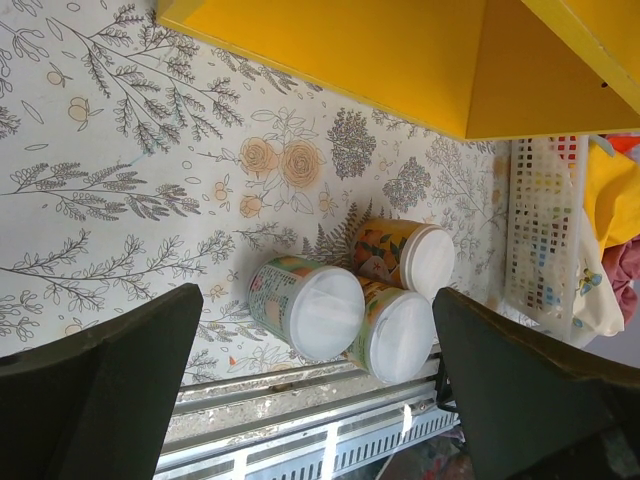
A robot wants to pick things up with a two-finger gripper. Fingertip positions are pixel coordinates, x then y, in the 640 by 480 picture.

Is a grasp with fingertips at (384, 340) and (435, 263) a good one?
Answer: No

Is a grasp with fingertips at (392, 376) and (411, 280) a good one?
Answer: No

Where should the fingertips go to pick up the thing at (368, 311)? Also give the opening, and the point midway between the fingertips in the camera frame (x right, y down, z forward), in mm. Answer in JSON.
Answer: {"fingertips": [[354, 378], [385, 274]], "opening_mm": 90, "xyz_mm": [39, 67, 321]}

